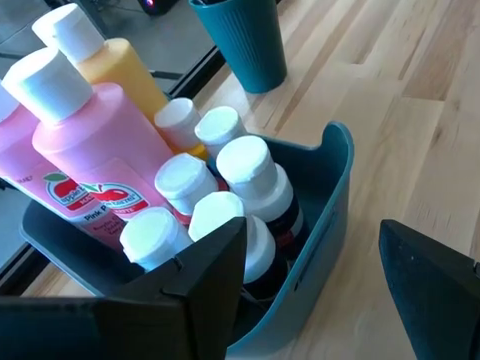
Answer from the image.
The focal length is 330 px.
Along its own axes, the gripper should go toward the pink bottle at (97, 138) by ten centimetres to the left and two centimetres up.
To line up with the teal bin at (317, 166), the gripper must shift right.
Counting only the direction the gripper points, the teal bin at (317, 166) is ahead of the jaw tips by twelve centimetres.
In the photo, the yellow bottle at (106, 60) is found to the left of the gripper.
